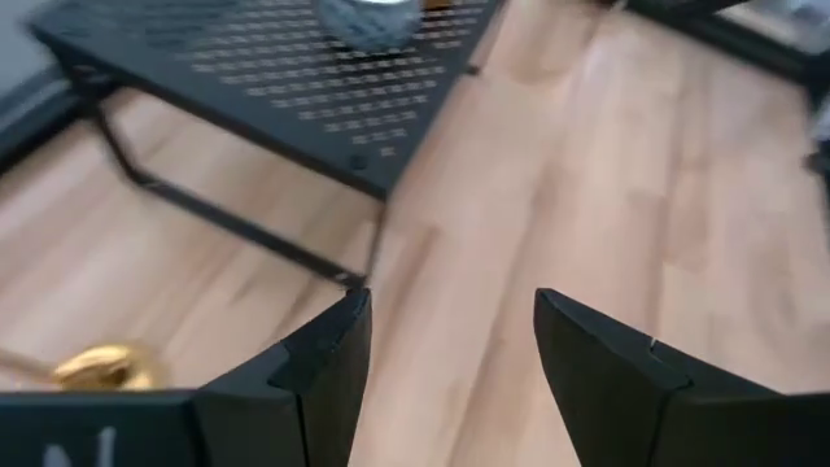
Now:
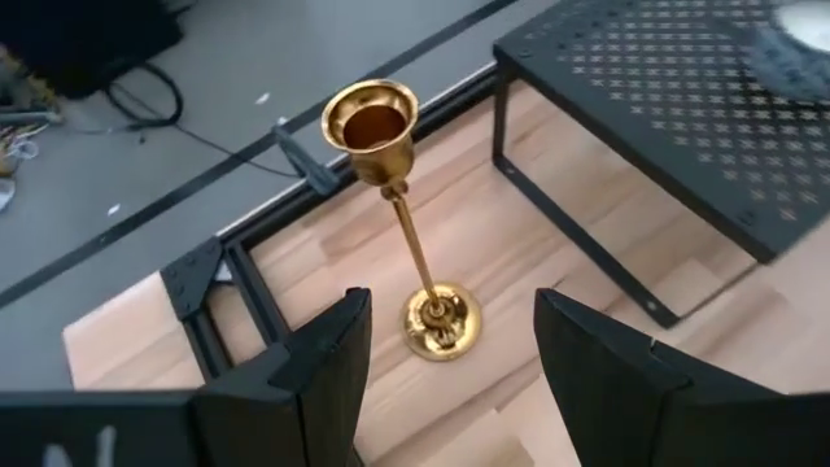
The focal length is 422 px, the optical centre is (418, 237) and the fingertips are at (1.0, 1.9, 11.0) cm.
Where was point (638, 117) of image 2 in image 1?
[234, 87]
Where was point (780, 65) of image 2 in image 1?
[341, 18]
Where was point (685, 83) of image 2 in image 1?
[274, 47]
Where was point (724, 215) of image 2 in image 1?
[332, 165]
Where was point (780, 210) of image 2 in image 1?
[380, 149]
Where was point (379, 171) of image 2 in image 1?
out of view
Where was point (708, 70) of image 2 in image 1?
[294, 33]
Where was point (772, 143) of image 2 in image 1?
[362, 91]
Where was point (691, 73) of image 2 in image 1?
[278, 37]
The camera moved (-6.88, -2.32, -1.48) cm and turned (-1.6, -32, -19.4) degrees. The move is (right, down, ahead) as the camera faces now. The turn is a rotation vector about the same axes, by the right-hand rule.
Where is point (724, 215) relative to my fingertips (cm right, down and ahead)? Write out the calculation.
In image 1: (332, 165)
Lens distortion: small
Without the rotation = (332, 165) rotated by (1.6, 32, 19.4) degrees = (605, 164)
Parallax in x = 605 − 724 = -119 px
Pixels from centre = 605 − 418 = 187 px
Depth = (focal length × move right − pixels from centre × move ahead) / parallax = (422 × (-6.88) − 187 × (-1.48)) / (-119) = (-2903.36 − (-276.76)) / (-119) = -2626.6 / (-119) = 22.1 cm
Right of the camera ≈ 16.3 cm
Down from the camera ≈ -1.1 cm
Offset = (right, down, depth) − fingertips = (16.3, -1.1, 22.1) − (1.0, 1.9, 11.0) = (15.3, -3.0, 11.1) cm
Would the fingertips close on that exact spot? no
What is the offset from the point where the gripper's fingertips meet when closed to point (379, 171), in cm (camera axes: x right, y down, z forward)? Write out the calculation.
In image 1: out of view, so can't triangulate
Depth by eye ≈ 14.7 cm
Right of the camera = (x − centre x) × depth / focal length = (379 − 418) × 14.7 / 422 = -1.4 cm
Down from the camera = (y − centre y) × depth / focal length = (171 − 237) × 14.7 / 422 = -2.3 cm
Offset = (right, down, depth) − fingertips = (-1.4, -2.3, 14.7) − (1.0, 1.9, 11.0) = (-2.4, -4.2, 3.7) cm
Would the fingertips close on that exact spot? no
